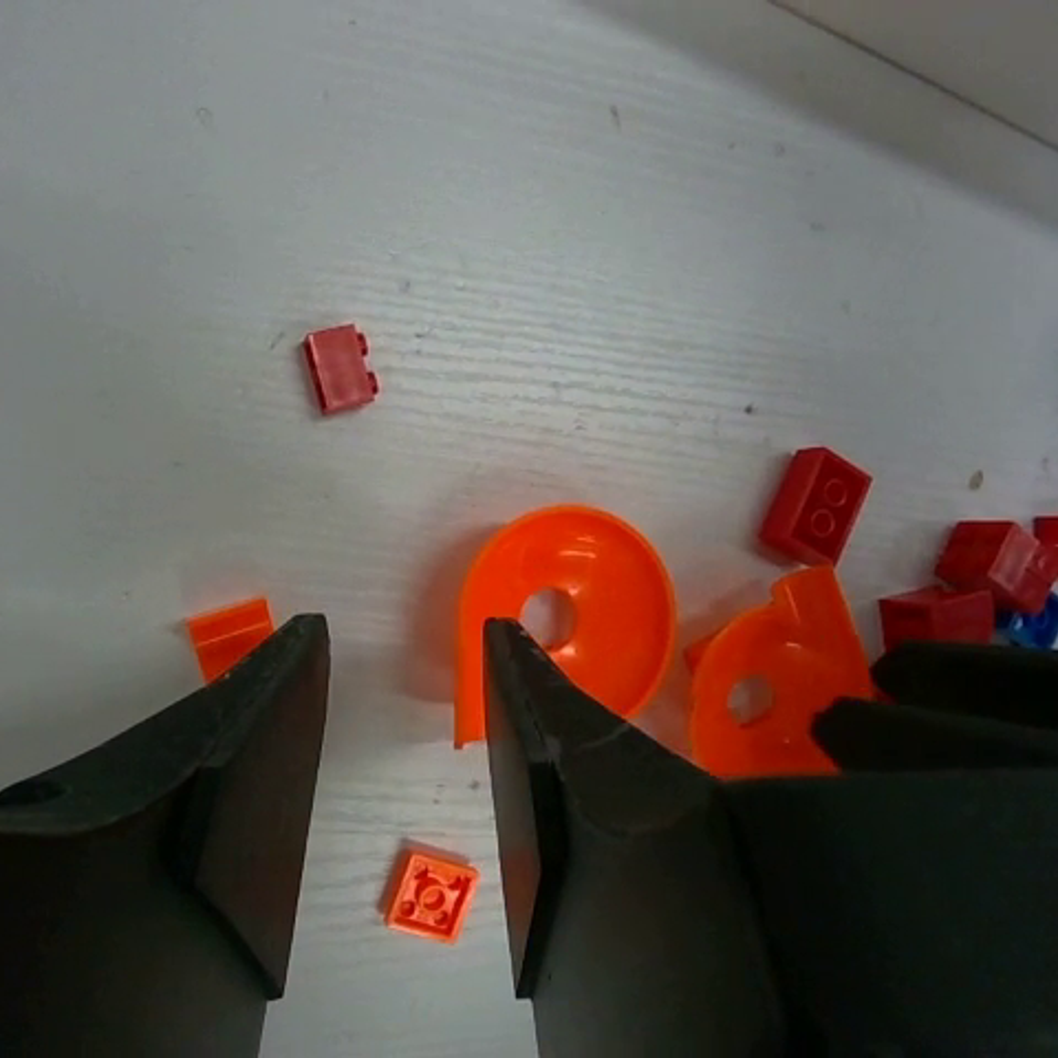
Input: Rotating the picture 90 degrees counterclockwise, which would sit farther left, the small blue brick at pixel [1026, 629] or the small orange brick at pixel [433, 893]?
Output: the small blue brick
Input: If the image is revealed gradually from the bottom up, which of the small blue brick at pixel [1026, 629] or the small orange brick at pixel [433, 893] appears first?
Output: the small orange brick
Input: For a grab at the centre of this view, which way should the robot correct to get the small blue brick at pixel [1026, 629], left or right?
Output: right
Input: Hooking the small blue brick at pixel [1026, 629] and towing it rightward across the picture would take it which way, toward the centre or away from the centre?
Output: away from the centre
